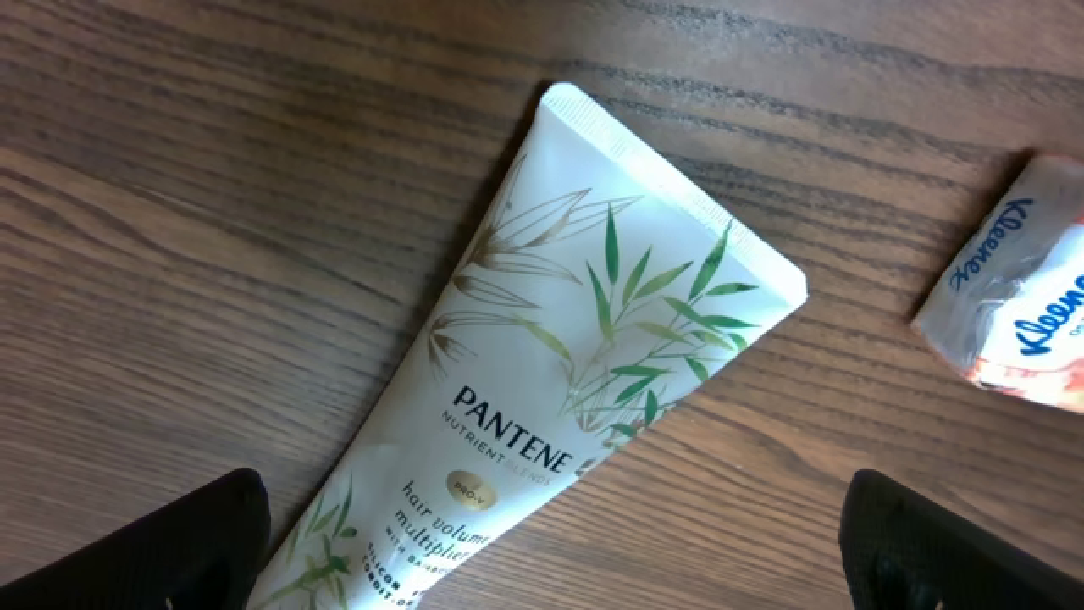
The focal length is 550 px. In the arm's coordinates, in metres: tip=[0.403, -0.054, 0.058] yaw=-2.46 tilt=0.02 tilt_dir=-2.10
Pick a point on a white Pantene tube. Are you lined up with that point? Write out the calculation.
White Pantene tube: at (619, 287)
Spot straight below the gripper: (536, 395)
Offset right in the picture: about 0.019 m
Offset up in the picture: about 0.022 m
Picture right, in the arm's axes = (cos(yaw), sin(yaw)) = (cos(-2.46), sin(-2.46)) = (-0.777, -0.630)
Picture up, in the arm's axes = (-sin(yaw), cos(yaw)) = (0.630, -0.777)
Move = offset right * picture right + offset up * picture up = 0.019 * (-0.777, -0.630) + 0.022 * (0.630, -0.777) = (-0.001, -0.029) m
New position = tip + move = (0.403, -0.054) + (-0.001, -0.029) = (0.402, -0.083) m
Length of the move = sqrt((-0.001)^2 + (-0.029)^2) = 0.029 m
Lined up (within 0.02 m)? 0.029 >= 0.02, so no
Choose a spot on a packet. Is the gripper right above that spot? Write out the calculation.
Packet: at (1000, 321)
Spot straight below the gripper: (536, 395)
Offset right in the picture: about 0.109 m
Offset up in the picture: about 0.015 m
Picture right, in the arm's axes = (cos(yaw), sin(yaw)) = (cos(-2.46), sin(-2.46)) = (-0.777, -0.630)
Picture up, in the arm's axes = (-sin(yaw), cos(yaw)) = (0.630, -0.777)
Move = offset right * picture right + offset up * picture up = 0.109 * (-0.777, -0.630) + 0.015 * (0.630, -0.777) = (-0.075, -0.080) m
New position = tip + move = (0.403, -0.054) + (-0.075, -0.080) = (0.328, -0.134) m
Length of the move = sqrt((-0.075)^2 + (-0.080)^2) = 0.110 m
Lined up (within 0.02 m)? 0.110 >= 0.02, so no
